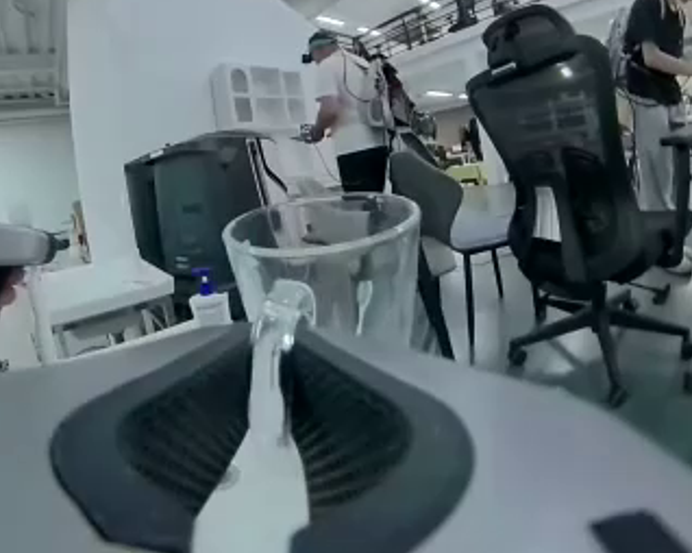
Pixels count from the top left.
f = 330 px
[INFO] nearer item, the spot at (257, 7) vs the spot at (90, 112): The spot at (90, 112).
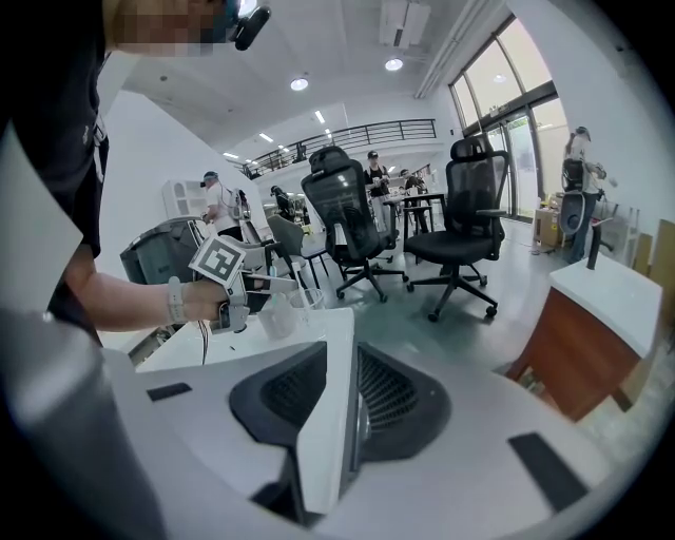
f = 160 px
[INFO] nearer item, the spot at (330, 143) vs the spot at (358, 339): The spot at (358, 339).
